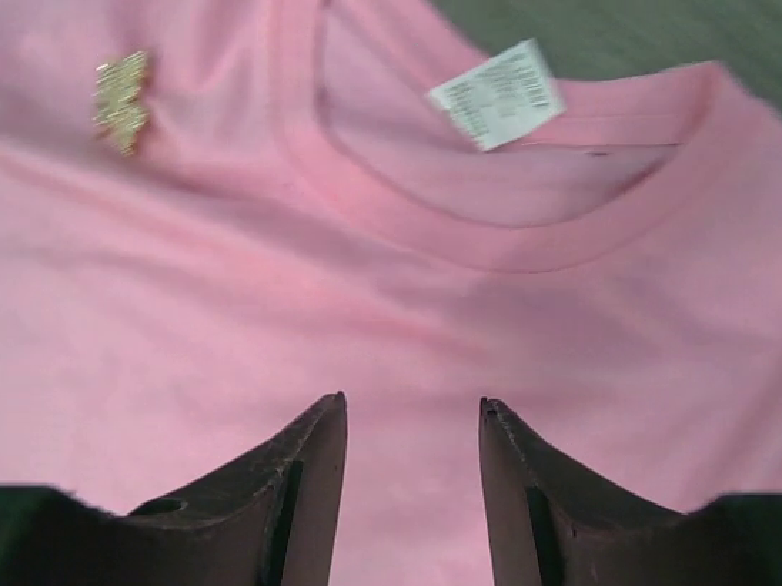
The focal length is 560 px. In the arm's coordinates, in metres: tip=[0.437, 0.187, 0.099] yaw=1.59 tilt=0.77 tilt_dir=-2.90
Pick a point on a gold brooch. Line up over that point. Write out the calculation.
Gold brooch: at (122, 114)
Going straight down, the gripper lands at: (453, 363)
Offset right in the image ≈ -0.148 m
Offset up in the image ≈ 0.103 m
Image right, in the arm's axes = (cos(yaw), sin(yaw)) = (cos(1.59), sin(1.59)) = (-0.019, 1.000)
Image up, in the arm's axes = (-sin(yaw), cos(yaw)) = (-1.000, -0.019)
Move = offset right × image right + offset up × image up = -0.148 × (-0.019, 1.000) + 0.103 × (-1.000, -0.019) = (-0.100, -0.150) m
Target = tip + move = (0.437, 0.187) + (-0.100, -0.150) = (0.337, 0.037) m
Length of the move = √((-0.100)² + (-0.150)²) = 0.180 m
Lined up before moving (within 0.02 m)? 0.180 ≥ 0.02, so no
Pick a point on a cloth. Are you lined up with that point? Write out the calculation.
Cloth: at (644, 274)
Going straight down, the gripper lands at: (453, 363)
Offset right in the image ≈ 0.070 m
Offset up in the image ≈ 0.036 m
Image right, in the arm's axes = (cos(yaw), sin(yaw)) = (cos(1.59), sin(1.59)) = (-0.019, 1.000)
Image up, in the arm's axes = (-sin(yaw), cos(yaw)) = (-1.000, -0.019)
Move = offset right × image right + offset up × image up = 0.070 × (-0.019, 1.000) + 0.036 × (-1.000, -0.019) = (-0.037, 0.069) m
Target = tip + move = (0.437, 0.187) + (-0.037, 0.069) = (0.400, 0.256) m
Length of the move = √((-0.037)² + 0.069²) = 0.078 m
Lined up (within 0.02 m)? 0.078 ≥ 0.02, so no
